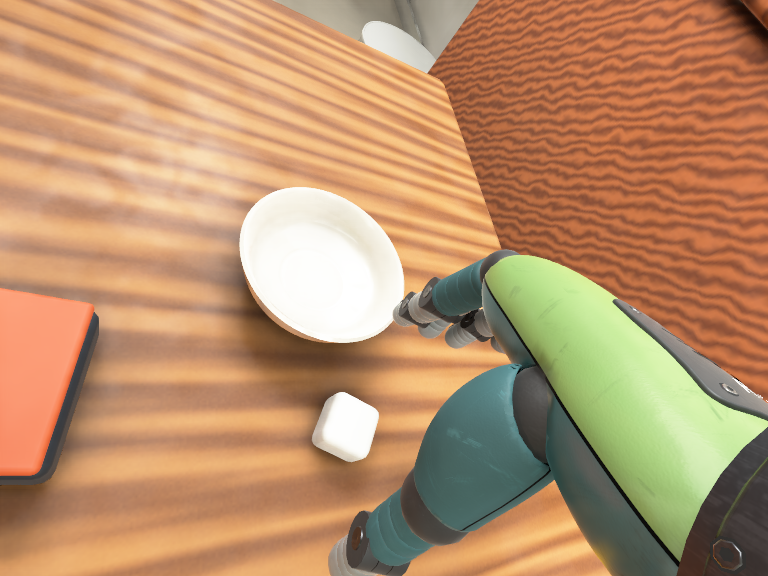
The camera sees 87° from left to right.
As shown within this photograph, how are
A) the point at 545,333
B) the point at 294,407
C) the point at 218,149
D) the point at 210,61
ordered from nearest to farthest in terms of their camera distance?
the point at 545,333 < the point at 294,407 < the point at 218,149 < the point at 210,61

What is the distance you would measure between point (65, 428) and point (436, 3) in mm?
2653

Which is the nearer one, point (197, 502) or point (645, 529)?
point (645, 529)

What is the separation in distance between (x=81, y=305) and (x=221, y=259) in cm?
8.8

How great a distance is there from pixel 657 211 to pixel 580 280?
490 millimetres

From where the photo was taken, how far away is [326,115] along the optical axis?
37.3 cm

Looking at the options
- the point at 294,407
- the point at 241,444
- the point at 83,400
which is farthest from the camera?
the point at 294,407

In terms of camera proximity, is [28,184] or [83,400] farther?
[28,184]

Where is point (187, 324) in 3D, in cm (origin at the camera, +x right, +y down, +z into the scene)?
(-10.8, 2.0, 22.4)

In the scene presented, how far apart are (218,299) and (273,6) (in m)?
0.334

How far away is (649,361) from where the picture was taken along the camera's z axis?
0.080m

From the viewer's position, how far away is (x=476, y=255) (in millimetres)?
395

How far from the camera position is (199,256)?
24.6cm

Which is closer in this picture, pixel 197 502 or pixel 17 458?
pixel 17 458

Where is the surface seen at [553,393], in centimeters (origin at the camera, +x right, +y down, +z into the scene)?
(3.6, 2.2, 8.6)

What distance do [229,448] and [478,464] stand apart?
156 millimetres

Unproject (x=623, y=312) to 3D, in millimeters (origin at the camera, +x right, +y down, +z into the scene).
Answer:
(58, 6, 99)

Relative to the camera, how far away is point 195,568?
7.04 inches

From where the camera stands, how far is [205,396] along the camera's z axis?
213 millimetres

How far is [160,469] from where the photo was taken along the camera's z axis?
0.618 feet

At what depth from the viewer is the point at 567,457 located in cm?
7.8

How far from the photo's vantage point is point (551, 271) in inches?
4.58

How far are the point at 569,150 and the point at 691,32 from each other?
183mm
